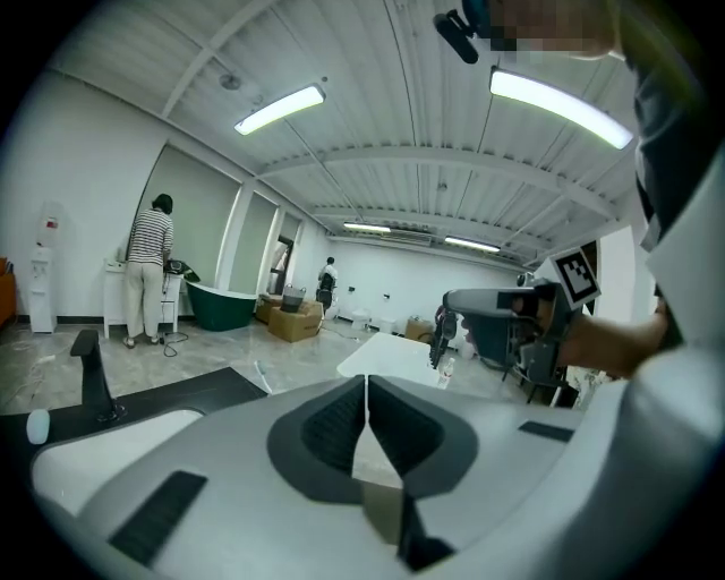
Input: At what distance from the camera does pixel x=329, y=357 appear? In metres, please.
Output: About 2.445 metres.
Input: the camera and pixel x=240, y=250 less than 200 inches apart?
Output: Yes
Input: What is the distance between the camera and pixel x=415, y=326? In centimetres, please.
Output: 397.7 centimetres, roughly.
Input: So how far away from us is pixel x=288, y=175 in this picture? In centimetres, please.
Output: Close to 270.6 centimetres.
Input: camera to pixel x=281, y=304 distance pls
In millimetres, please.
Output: I'd estimate 2777 millimetres.
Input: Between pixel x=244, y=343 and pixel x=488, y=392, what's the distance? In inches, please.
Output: My estimate is 146.1 inches.
